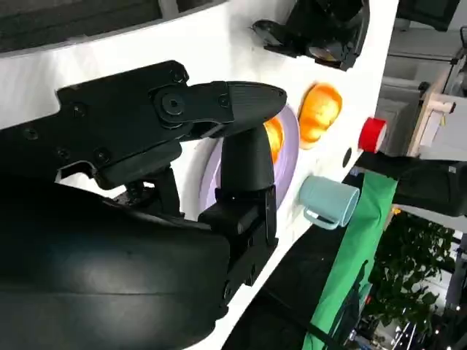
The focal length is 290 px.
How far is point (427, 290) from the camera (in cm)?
391.8
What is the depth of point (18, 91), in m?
0.15
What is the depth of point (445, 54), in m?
1.66
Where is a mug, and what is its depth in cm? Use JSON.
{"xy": [325, 197], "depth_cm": 54.8}
